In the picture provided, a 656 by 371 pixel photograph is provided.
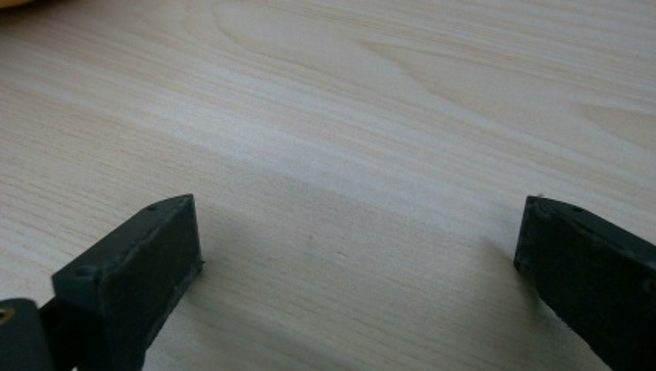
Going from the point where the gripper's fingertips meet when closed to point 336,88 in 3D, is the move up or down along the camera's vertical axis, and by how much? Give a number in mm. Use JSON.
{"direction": "up", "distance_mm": 44}

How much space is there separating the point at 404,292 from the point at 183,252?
5.9cm

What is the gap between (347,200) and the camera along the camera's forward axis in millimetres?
107

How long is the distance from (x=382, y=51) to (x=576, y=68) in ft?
0.254

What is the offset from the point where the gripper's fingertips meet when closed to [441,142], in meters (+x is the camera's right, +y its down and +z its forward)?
(0.031, -0.021, 0.005)

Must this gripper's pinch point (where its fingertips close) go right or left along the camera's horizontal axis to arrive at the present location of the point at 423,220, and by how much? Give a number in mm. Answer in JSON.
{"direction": "right", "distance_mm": 21}

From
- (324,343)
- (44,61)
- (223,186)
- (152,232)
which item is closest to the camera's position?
(152,232)

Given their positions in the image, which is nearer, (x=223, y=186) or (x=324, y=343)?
(x=324, y=343)

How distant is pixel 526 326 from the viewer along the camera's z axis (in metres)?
0.090

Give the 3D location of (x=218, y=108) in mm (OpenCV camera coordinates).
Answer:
(-40, -28, 125)

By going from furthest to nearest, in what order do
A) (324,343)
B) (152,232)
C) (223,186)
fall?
(223,186)
(324,343)
(152,232)

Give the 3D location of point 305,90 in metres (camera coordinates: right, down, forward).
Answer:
(-0.008, -0.036, 0.129)

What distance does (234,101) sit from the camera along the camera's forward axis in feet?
0.416

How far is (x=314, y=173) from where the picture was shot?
11.2 cm

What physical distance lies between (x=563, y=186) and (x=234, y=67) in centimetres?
12.7

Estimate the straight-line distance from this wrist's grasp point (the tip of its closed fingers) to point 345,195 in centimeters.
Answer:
0.6

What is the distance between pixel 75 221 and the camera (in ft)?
0.341

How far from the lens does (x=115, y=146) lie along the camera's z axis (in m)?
0.117

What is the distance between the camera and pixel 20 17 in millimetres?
149

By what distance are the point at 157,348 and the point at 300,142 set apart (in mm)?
74

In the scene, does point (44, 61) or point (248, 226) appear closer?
point (248, 226)

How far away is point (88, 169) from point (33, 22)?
90 mm

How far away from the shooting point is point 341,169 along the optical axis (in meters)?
0.113

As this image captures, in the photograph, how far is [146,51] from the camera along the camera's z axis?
139mm

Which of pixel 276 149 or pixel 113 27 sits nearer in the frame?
pixel 276 149

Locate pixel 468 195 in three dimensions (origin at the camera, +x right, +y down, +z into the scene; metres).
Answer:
(0.045, 0.003, 0.108)

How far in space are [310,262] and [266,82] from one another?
2.88 inches
